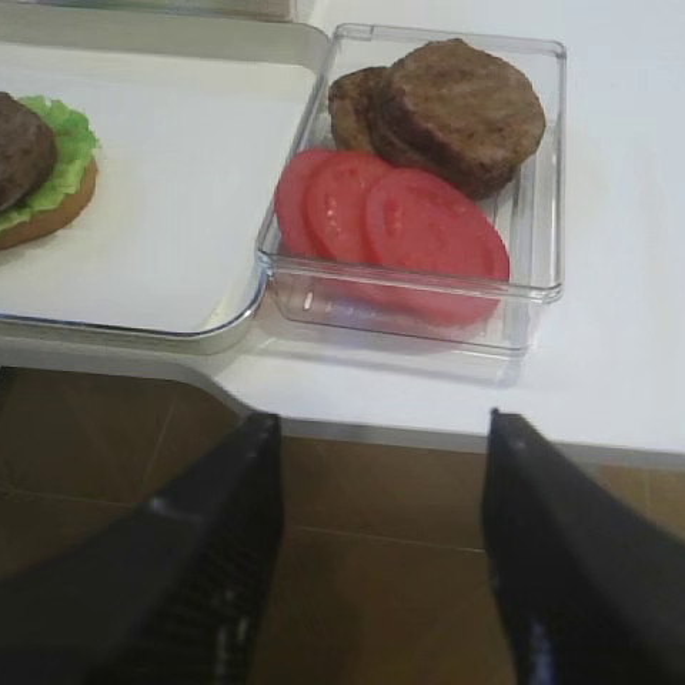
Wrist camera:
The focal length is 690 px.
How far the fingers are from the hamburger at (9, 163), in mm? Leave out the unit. 304
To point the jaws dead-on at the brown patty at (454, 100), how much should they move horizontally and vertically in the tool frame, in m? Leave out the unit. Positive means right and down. [0.04, -0.05]
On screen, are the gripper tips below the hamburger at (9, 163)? yes
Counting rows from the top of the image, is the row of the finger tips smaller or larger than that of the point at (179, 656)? smaller
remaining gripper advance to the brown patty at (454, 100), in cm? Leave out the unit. 29
